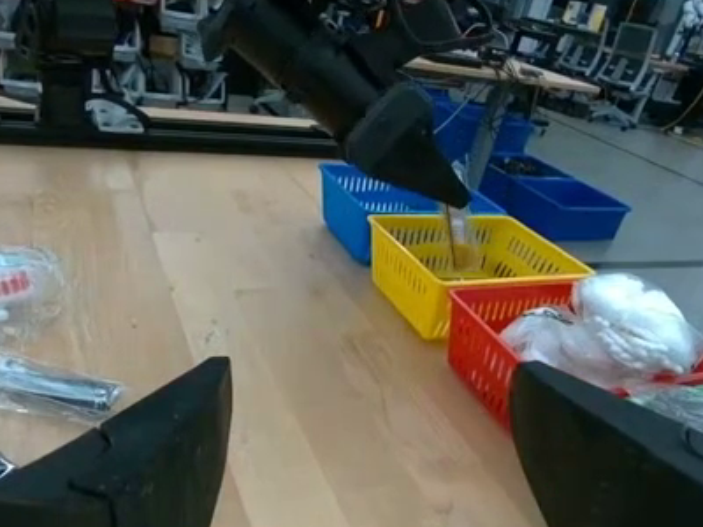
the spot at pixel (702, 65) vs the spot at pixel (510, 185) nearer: The spot at pixel (510, 185)
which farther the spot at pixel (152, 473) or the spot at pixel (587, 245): The spot at pixel (587, 245)
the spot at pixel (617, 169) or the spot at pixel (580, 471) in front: The spot at pixel (580, 471)
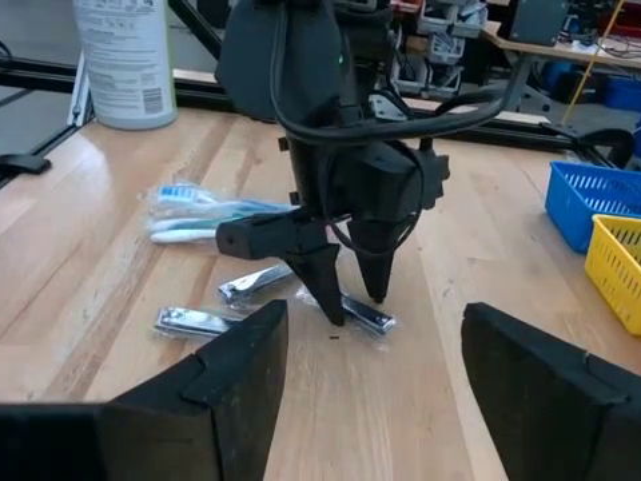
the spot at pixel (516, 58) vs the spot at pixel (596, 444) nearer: The spot at pixel (596, 444)
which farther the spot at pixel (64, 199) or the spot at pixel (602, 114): The spot at pixel (602, 114)
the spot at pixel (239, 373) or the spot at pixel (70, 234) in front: The spot at pixel (239, 373)
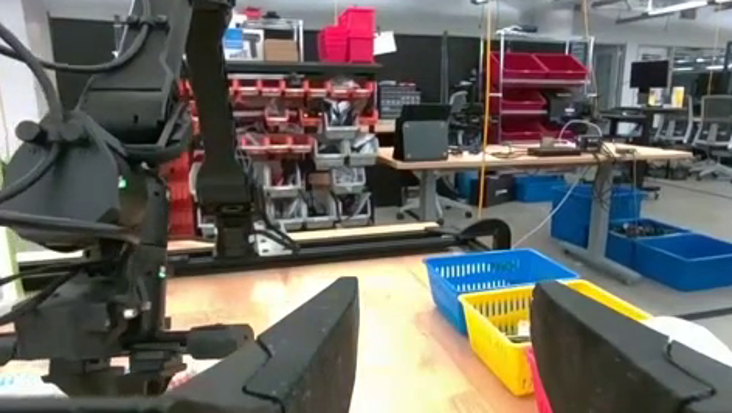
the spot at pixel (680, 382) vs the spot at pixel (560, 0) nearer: The spot at pixel (680, 382)
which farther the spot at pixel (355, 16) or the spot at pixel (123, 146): The spot at pixel (355, 16)
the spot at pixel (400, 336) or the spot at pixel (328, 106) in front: The spot at pixel (400, 336)
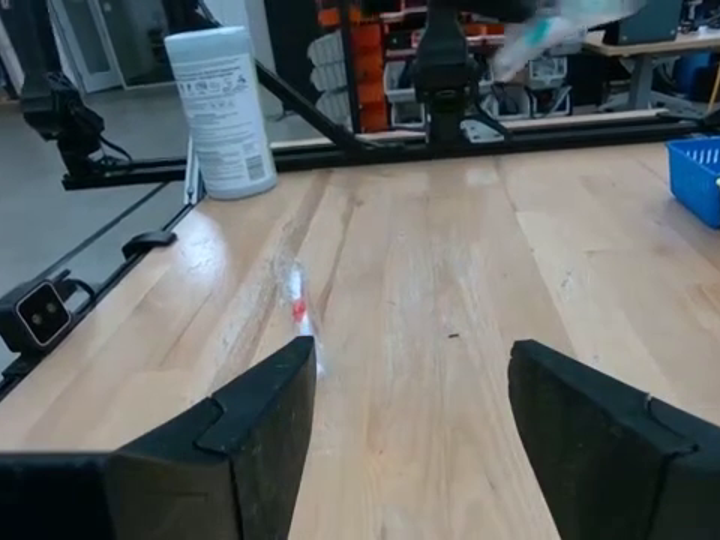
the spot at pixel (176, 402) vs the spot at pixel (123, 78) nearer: The spot at pixel (176, 402)
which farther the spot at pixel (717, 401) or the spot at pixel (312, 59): The spot at pixel (312, 59)
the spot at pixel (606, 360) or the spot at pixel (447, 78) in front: The spot at pixel (606, 360)
